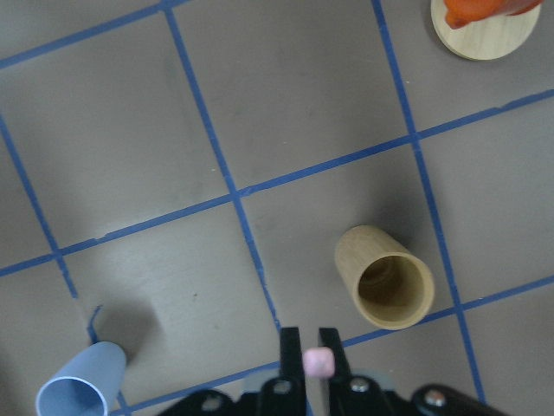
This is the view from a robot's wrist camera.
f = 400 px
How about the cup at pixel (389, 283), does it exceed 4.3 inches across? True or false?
False

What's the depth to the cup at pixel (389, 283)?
Estimated at 48 centimeters.

